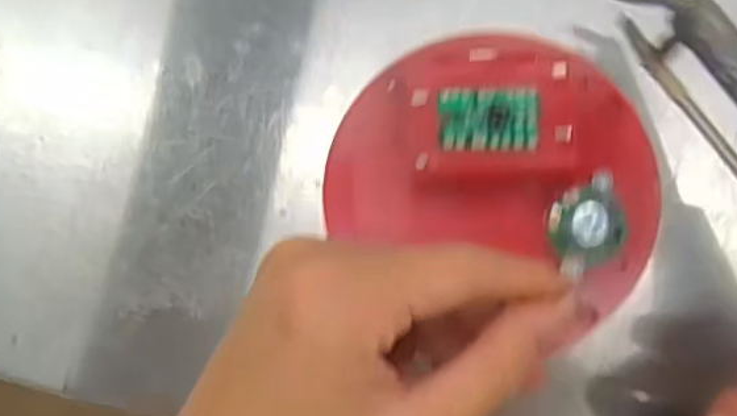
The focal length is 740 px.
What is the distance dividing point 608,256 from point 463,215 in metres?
0.055

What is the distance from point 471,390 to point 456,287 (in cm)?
2.9

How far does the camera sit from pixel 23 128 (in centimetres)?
60.5

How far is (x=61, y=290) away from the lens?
71.2cm

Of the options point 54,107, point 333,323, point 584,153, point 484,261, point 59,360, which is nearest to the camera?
point 333,323

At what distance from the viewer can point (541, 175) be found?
0.877ft

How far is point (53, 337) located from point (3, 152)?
0.195 meters

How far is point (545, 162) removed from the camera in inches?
10.44

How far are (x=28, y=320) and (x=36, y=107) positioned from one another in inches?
7.79

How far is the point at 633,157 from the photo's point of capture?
0.271 meters

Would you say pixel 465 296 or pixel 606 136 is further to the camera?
pixel 606 136

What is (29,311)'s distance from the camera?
0.673 m

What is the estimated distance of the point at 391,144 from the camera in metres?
0.280

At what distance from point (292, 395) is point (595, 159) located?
144mm

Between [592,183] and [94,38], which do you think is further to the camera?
[94,38]

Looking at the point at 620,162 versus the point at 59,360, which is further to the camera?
the point at 59,360

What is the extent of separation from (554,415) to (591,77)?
0.207 m

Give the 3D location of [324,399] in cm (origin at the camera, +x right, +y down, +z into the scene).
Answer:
(-1.1, 4.8, 18.6)

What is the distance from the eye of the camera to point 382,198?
283mm

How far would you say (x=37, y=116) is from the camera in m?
0.613

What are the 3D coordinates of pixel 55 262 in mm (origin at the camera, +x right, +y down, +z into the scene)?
(-296, 52, 702)

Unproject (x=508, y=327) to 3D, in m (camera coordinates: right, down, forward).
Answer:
(0.040, 0.034, 0.211)

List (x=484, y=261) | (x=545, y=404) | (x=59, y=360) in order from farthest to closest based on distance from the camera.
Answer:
(x=59, y=360)
(x=545, y=404)
(x=484, y=261)
